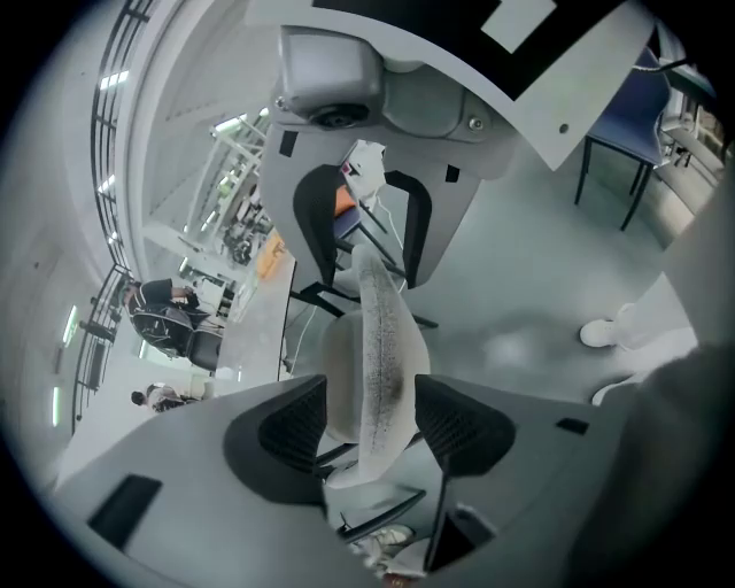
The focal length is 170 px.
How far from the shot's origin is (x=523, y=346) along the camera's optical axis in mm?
587

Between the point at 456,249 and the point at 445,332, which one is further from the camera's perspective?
the point at 456,249

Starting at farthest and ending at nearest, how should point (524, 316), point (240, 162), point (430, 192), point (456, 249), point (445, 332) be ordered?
1. point (240, 162)
2. point (456, 249)
3. point (445, 332)
4. point (524, 316)
5. point (430, 192)

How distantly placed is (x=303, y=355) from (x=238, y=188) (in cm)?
205.5

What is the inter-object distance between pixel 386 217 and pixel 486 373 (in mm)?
1386

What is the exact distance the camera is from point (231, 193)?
161.1 cm

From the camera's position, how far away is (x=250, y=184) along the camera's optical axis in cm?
177.7

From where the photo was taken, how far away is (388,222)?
1445mm

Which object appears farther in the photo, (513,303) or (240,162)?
(240,162)

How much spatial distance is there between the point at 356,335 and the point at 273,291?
0.935 feet

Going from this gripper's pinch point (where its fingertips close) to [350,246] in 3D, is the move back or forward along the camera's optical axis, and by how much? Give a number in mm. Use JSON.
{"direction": "forward", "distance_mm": 644}

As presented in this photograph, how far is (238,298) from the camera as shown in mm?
609

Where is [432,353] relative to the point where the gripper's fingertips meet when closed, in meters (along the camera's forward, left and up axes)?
(0.726, -0.313, -0.267)

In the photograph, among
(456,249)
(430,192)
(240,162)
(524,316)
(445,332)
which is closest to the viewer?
(430,192)

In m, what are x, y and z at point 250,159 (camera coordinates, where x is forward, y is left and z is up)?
(1.306, 1.221, 1.358)

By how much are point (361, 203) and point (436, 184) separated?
1.227 meters

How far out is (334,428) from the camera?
1.517 ft

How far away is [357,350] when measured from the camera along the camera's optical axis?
52.0cm

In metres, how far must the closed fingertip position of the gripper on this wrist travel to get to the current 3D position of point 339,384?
0.484

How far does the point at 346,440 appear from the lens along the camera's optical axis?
17.04 inches

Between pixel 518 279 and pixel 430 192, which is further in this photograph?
pixel 518 279

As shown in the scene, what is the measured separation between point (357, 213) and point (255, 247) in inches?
91.31

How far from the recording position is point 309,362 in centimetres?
140.0

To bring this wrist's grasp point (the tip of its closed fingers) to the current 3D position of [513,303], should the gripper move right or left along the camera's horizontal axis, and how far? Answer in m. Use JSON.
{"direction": "right", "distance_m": 0.668}

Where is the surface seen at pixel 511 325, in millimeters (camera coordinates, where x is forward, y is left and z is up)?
(649, -641, -156)

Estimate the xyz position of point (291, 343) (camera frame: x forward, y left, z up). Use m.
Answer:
(1.655, 0.815, -0.547)

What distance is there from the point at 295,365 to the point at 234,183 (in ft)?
7.185
